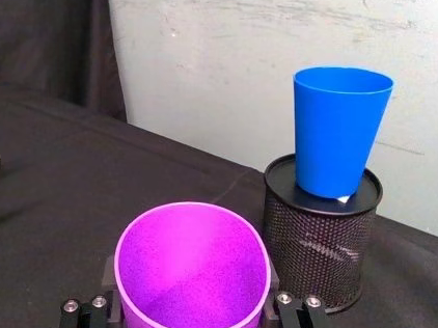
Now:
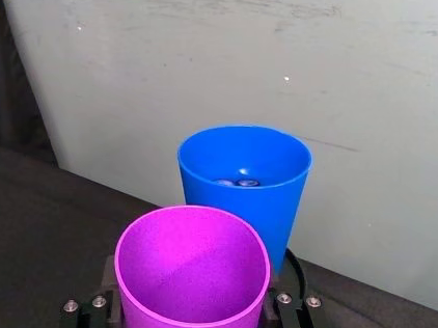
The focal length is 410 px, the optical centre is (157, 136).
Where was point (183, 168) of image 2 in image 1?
[297, 83]
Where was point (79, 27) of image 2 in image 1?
[173, 34]
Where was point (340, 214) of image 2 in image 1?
[400, 216]
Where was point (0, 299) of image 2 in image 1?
[119, 208]
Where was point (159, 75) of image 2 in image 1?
[241, 78]
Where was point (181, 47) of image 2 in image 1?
[265, 53]
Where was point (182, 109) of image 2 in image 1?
[258, 110]
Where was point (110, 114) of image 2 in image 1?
[189, 114]
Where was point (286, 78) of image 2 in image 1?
hidden
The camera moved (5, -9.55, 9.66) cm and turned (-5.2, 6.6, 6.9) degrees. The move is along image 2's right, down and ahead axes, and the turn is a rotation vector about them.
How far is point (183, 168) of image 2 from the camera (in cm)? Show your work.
In image 1: (297, 83)
Lens distortion: small
Without the rotation = (297, 83) rotated by (5.2, -6.6, -6.9) degrees = (239, 33)
Shift in y = 33 - 168 = -135 px
Pixels from centre = 33 - 136 = -103 px
Depth = (focal length · move down - pixels from centre · move ahead) / shift = (410 · (-9.55) - (-103) · 9.66) / (-135) = (-3915.5 - (-994.98)) / (-135) = -2920.52 / (-135) = 21.6 cm
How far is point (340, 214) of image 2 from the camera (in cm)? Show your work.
In image 1: (400, 216)
Lens distortion: small
Without the rotation = (400, 216) rotated by (5.2, -6.6, -6.9) degrees = (343, 150)
Shift in y = 150 - 214 = -64 px
Pixels from centre = 150 - 136 = 14 px
Depth = (focal length · move down - pixels from centre · move ahead) / shift = (410 · (-9.55) - 14 · 9.66) / (-64) = (-3915.5 - 135.24) / (-64) = -4050.74 / (-64) = 63.3 cm
